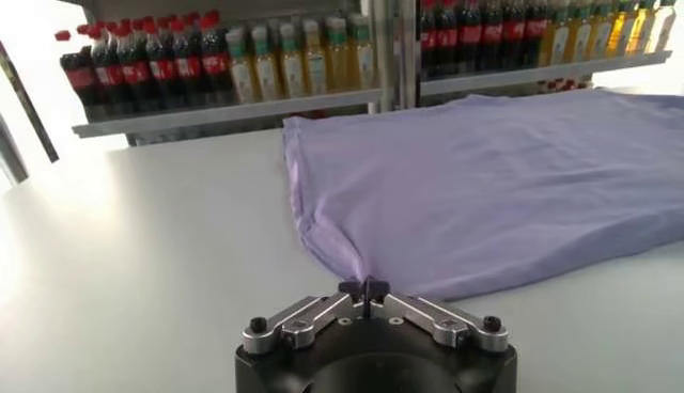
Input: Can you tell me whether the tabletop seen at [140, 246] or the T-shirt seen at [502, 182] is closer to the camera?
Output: The tabletop.
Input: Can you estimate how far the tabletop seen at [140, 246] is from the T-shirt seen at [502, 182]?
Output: 0.343 m.
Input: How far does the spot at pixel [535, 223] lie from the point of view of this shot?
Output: 0.282 m.
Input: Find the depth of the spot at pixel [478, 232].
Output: 0.282 m.
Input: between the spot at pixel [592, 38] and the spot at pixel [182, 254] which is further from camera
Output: The spot at pixel [592, 38].
